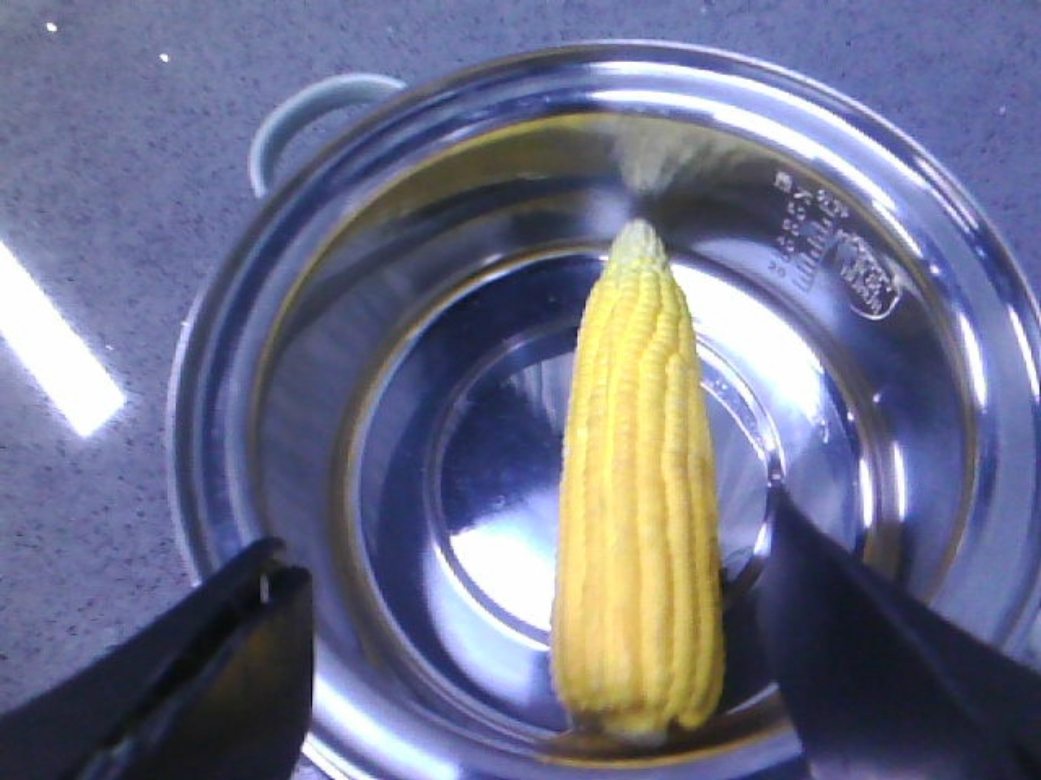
### For my lab report, what is the width of the yellow corn? [centimeters]
4.7 centimeters.

### I want to know how far the yellow corn is from the camera. [centimeters]
23.1 centimeters.

